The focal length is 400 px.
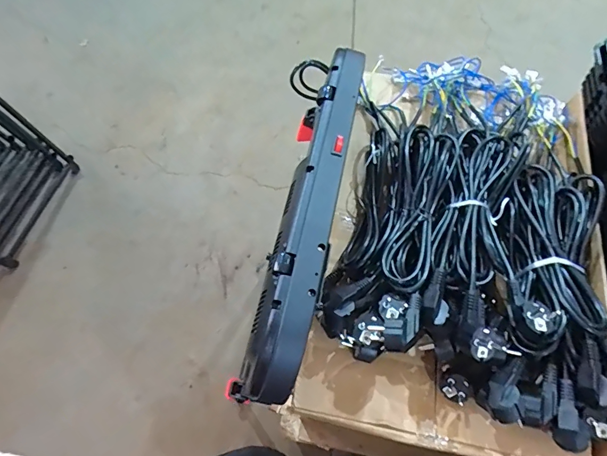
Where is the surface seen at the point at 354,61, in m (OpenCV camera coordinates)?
(0.068, -0.221, 0.529)

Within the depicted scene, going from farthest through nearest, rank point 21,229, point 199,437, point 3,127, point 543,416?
1. point 3,127
2. point 21,229
3. point 199,437
4. point 543,416

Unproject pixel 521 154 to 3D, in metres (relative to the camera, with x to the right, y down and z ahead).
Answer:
(0.294, -0.099, 0.537)

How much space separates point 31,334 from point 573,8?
9.224 feet

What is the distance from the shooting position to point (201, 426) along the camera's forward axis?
1.25 meters

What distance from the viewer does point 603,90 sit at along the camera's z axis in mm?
545

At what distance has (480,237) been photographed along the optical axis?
0.49 metres

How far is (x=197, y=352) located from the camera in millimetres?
1369

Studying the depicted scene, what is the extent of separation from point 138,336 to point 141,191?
0.52m

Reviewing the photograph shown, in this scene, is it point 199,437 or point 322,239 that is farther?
point 199,437

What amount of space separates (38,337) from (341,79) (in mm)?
1461

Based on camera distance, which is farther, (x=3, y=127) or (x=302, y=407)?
(x=3, y=127)

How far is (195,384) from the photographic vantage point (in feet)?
4.31

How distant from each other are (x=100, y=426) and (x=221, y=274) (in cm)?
60.9

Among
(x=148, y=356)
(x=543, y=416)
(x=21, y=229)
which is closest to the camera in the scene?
(x=543, y=416)

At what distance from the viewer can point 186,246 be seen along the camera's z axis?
1521 millimetres

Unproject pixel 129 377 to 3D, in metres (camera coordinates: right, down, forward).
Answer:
(-0.588, 0.506, 1.347)

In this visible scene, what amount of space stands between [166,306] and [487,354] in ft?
4.10

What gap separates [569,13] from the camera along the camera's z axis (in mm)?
1970

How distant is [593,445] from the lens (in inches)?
17.39

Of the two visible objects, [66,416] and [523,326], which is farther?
[66,416]

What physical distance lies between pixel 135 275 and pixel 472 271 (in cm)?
131.8

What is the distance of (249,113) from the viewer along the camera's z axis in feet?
5.46
